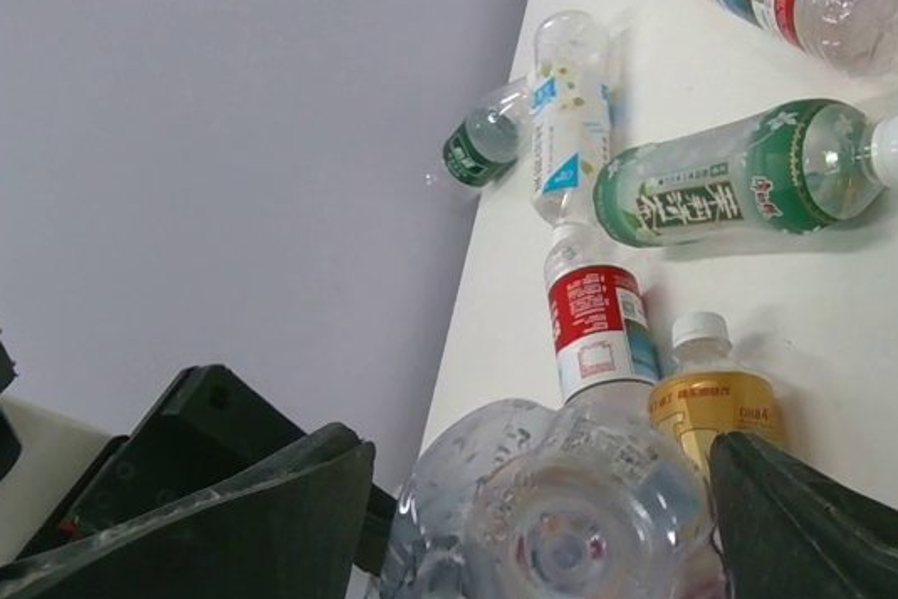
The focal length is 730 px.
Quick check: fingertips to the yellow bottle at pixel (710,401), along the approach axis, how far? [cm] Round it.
About 12 centimetres, forward only.

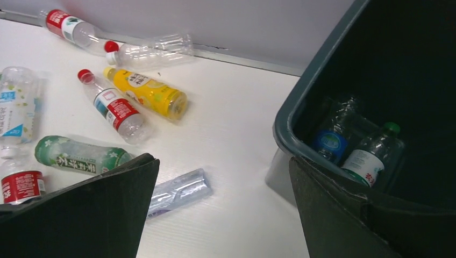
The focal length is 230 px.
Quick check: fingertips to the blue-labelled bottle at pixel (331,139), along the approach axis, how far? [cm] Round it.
About 19 centimetres, forward only.

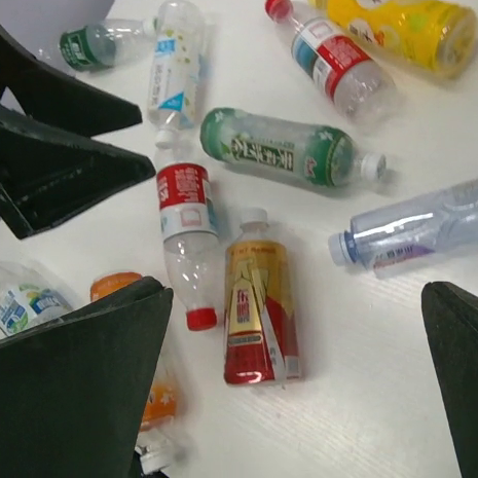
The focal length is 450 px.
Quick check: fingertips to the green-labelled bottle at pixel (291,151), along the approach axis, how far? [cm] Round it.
About 28 centimetres, forward only.

